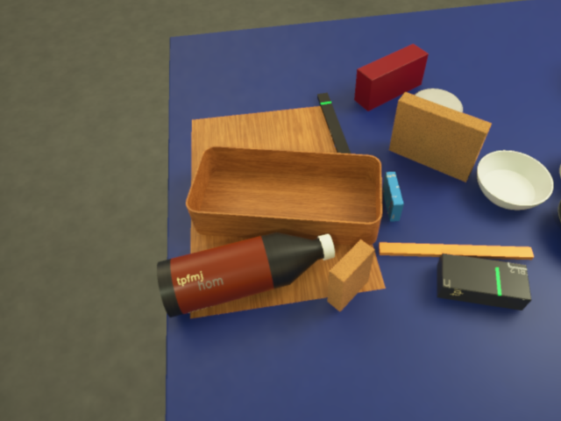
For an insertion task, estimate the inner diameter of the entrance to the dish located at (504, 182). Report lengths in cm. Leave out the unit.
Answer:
10
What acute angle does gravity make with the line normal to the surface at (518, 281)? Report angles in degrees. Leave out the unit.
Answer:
0
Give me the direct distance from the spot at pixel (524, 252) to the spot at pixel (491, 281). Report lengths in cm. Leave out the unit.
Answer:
9
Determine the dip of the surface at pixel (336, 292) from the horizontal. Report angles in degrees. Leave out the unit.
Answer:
90
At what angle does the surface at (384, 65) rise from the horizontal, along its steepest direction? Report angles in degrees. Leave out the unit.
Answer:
0
